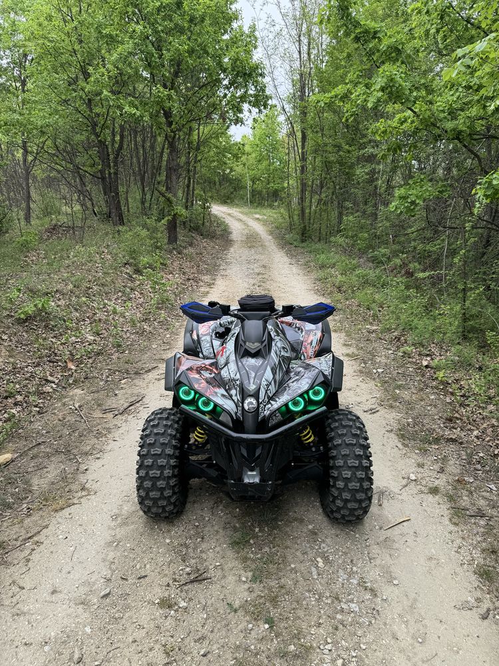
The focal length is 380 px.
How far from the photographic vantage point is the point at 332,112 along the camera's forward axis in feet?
50.9

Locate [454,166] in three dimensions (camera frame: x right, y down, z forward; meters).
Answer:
(4.55, -3.69, 8.47)

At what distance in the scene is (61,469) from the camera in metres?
4.13

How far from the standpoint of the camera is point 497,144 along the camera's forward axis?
7590 mm

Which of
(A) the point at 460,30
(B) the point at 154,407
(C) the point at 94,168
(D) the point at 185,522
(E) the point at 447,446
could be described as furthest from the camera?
(C) the point at 94,168

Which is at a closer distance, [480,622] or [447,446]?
[480,622]

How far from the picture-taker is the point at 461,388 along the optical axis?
5.53 m

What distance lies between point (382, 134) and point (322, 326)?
4.38 metres

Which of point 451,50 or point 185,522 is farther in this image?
point 451,50

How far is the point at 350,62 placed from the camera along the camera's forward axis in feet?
43.2

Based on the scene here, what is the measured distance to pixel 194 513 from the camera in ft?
11.0

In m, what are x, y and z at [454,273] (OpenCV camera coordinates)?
(4.37, -1.27, 8.14)

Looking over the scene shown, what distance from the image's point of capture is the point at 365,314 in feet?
29.6

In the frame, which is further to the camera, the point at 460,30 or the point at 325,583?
the point at 460,30

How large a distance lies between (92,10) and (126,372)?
11295mm

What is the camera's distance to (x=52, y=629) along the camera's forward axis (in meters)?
2.51

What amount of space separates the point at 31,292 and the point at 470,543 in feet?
26.6

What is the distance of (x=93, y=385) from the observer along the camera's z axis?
590cm

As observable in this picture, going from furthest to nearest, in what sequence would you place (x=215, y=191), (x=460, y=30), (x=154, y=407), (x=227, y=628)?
1. (x=215, y=191)
2. (x=460, y=30)
3. (x=154, y=407)
4. (x=227, y=628)

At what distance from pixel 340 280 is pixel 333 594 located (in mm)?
9800

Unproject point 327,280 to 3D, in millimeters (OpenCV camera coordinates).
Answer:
(2510, -1698, 12266)

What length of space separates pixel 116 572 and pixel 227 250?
1650cm

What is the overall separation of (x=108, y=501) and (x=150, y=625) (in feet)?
4.45
